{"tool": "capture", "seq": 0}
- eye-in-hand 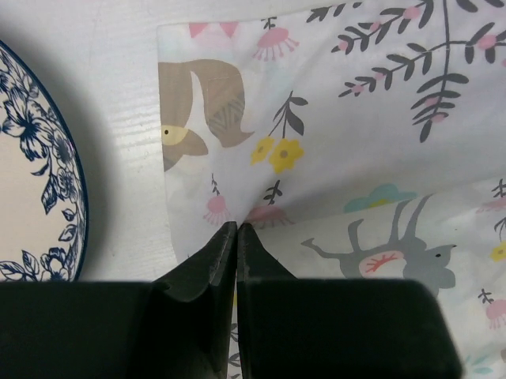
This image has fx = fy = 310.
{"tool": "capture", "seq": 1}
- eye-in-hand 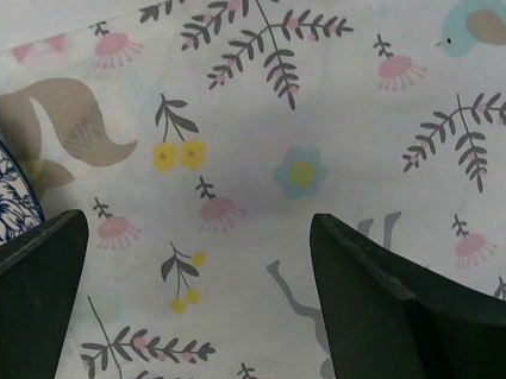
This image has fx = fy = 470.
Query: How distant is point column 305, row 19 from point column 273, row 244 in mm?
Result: Straight line: 116 mm.
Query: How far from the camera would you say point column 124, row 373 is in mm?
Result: Its depth is about 249 mm.
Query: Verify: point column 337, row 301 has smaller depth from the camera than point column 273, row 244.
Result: Yes
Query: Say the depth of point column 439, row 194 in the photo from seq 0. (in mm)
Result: It's roughly 183 mm from the lens.
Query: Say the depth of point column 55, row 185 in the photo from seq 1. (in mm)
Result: 232 mm or so.
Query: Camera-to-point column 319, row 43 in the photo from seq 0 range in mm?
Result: It's about 168 mm away.
